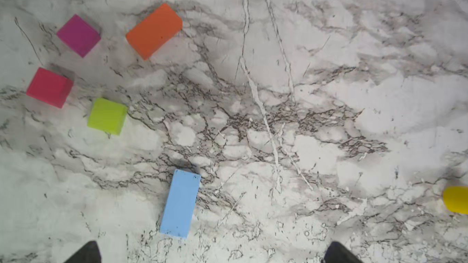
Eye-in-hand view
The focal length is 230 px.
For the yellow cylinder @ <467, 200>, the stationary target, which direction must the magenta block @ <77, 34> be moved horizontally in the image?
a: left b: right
b
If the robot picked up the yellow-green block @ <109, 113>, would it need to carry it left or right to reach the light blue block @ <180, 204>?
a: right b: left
a
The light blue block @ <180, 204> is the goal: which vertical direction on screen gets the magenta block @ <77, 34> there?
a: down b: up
a
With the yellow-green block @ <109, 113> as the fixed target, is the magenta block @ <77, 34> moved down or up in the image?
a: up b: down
b
